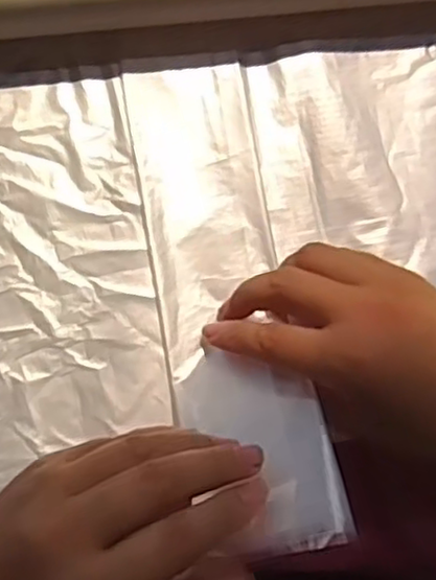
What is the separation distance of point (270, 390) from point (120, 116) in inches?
6.17

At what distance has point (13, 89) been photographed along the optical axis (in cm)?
35.2

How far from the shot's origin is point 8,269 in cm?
34.1

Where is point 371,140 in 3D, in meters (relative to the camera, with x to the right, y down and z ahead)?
(0.078, -0.077, 0.362)

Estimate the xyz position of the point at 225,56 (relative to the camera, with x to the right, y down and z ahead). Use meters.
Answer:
(0.003, -0.121, 0.360)

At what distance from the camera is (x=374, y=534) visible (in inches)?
13.92

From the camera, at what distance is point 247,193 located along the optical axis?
35.3 cm

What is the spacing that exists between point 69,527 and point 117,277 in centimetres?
13.5

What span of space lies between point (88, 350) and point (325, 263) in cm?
12.1

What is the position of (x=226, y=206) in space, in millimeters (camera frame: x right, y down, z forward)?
(4, -43, 352)

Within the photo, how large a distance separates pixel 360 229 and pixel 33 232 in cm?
16.3

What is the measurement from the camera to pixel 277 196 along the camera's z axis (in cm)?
35.5

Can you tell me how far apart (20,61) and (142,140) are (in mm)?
75

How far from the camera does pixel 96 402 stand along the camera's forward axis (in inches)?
13.23

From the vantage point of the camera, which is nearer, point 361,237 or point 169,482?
point 169,482

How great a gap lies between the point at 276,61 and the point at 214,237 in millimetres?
100

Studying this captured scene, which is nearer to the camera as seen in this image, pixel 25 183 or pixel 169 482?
pixel 169 482

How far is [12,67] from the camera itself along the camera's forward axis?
35.0 centimetres

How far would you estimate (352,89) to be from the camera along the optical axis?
365 millimetres

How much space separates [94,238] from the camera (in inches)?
13.61
